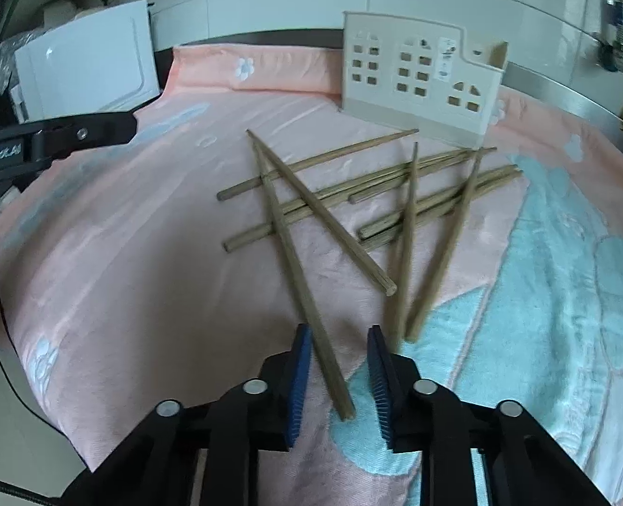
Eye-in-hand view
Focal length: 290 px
In camera coordinates, the point at (240, 208) has a depth of 20.6 cm.
The range from the camera to the point at (168, 323) is 14.0 cm.
The distance from the camera to the point at (177, 344) is 13.2 cm.
The image puts the point at (222, 165) at a depth of 25.4 cm.
Along the camera's viewing axis, the point at (548, 421) is 8.6 cm out.
The range from the camera to the point at (251, 167) is 24.7 cm.
The depth of the point at (360, 244) is 17.6 cm.
